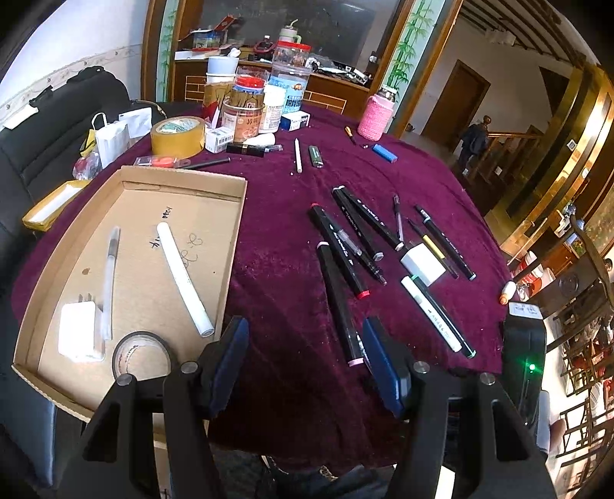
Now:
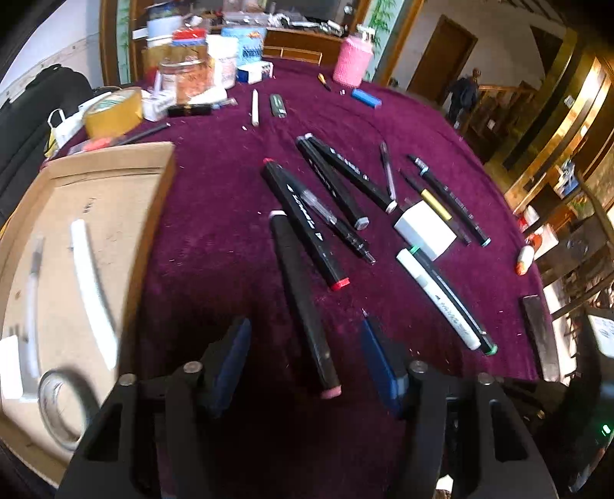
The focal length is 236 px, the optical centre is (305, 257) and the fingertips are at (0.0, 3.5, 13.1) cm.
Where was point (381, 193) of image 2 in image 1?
[392, 235]
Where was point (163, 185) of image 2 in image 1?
[240, 211]
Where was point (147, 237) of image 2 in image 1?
[232, 248]
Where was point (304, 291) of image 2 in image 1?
[341, 295]
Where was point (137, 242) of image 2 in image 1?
[225, 250]
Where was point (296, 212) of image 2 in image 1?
[336, 244]
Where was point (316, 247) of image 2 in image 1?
[349, 268]
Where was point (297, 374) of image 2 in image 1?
[334, 349]
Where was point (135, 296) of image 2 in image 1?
[226, 287]
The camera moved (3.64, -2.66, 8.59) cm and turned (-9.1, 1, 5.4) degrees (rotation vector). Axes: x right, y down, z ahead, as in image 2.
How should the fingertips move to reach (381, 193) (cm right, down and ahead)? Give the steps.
Match in image 1: (392, 235)
Lens distortion: small
With the camera's turn undone = (392, 235) rotated by (9.1, -1, -5.4) degrees = (386, 188)
Shift in x = 386 - 381 = 5 px, too small to triangulate
Depth by eye ≈ 24.4 cm
Right of the camera ≈ 8.4 cm
Down from the camera ≈ -7.1 cm
Offset = (right, down, depth) - fingertips = (8.4, -7.1, 24.4) - (0.0, 3.5, 13.1) = (8.4, -10.6, 11.3) cm
Between the fingers? no
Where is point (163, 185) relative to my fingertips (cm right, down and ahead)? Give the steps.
Match in image 1: (240, 211)
Lens distortion: too large to triangulate
Depth by eye ≈ 17.3 cm
Right of the camera ≈ -12.5 cm
Down from the camera ≈ -6.4 cm
Offset = (right, down, depth) - fingertips = (-12.5, -6.4, 17.3) - (0.0, 3.5, 13.1) = (-12.5, -9.9, 4.2) cm
Between the fingers? no
